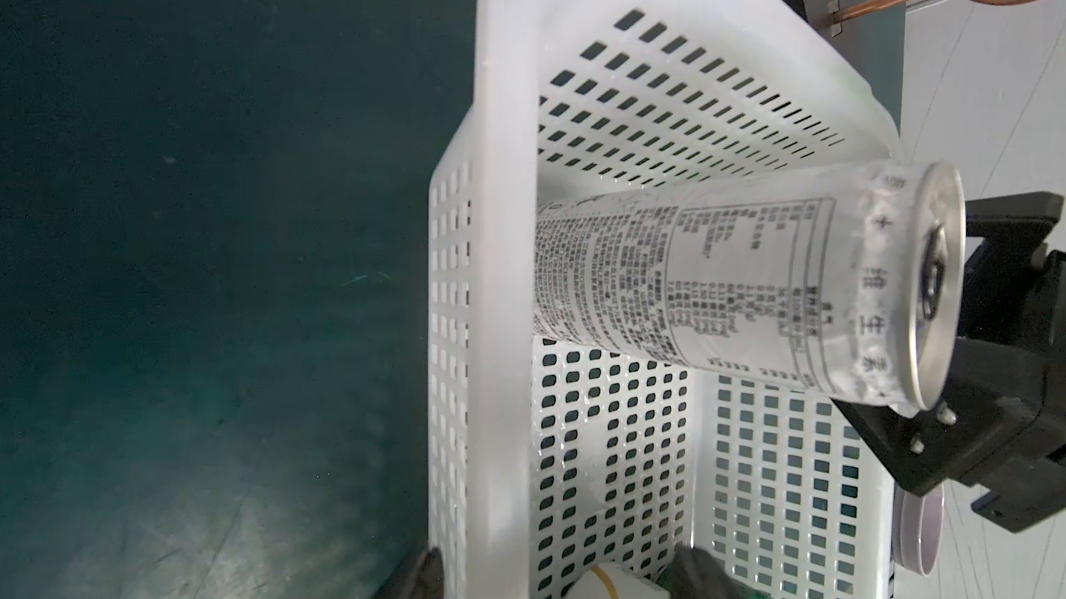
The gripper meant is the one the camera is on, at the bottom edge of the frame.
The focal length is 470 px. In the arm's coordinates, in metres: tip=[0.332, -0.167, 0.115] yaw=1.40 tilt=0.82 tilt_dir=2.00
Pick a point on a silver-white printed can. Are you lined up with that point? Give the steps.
Silver-white printed can: pixel (789, 280)
Going straight down, the gripper lands at: (375, 451)
Error right in the image ≈ 0.047 m
Error up in the image ≈ 0.057 m
Image right, in the arm's axes = (cos(yaw), sin(yaw)) = (cos(1.40), sin(1.40)) = (0.170, 0.985)
Image up, in the arm's axes = (-sin(yaw), cos(yaw)) = (-0.985, 0.170)
Move = error right * image right + error up * image up = 0.047 * (0.170, 0.985) + 0.057 * (-0.985, 0.170) = (-0.048, 0.056) m
Target = tip + move = (0.332, -0.167) + (-0.048, 0.056) = (0.284, -0.111) m
Length of the move = sqrt((-0.048)^2 + 0.056^2) = 0.074 m
Lined up (within 0.02 m)? 0.074 >= 0.02, so no
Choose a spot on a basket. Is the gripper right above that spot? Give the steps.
Basket: pixel (651, 75)
Going straight down, the gripper lands at: (375, 451)
Error right in the image ≈ 0.056 m
Error up in the image ≈ 0.116 m
Image right, in the arm's axes = (cos(yaw), sin(yaw)) = (cos(1.40), sin(1.40)) = (0.170, 0.985)
Image up, in the arm's axes = (-sin(yaw), cos(yaw)) = (-0.985, 0.170)
Move = error right * image right + error up * image up = 0.056 * (0.170, 0.985) + 0.116 * (-0.985, 0.170) = (-0.105, 0.075) m
Target = tip + move = (0.332, -0.167) + (-0.105, 0.075) = (0.227, -0.092) m
Length of the move = sqrt((-0.105)^2 + 0.075^2) = 0.129 m
Lined up (within 0.02 m)? 0.129 >= 0.02, so no
